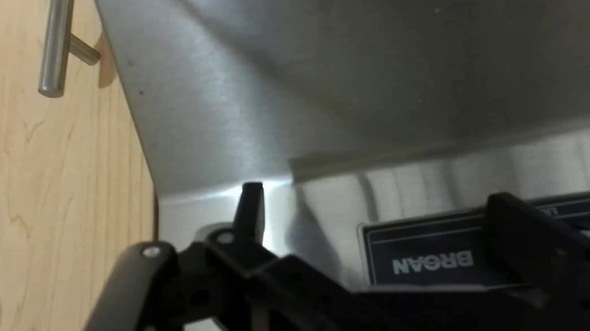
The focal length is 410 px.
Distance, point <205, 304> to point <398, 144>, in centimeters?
Approx. 10.0cm.

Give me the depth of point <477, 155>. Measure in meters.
Approx. 0.168m.

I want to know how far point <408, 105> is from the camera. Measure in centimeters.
Approx. 15.5cm.

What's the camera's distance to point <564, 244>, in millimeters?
Approx. 116mm.

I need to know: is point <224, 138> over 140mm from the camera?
Yes.

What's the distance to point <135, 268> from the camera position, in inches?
Approx. 4.0in.

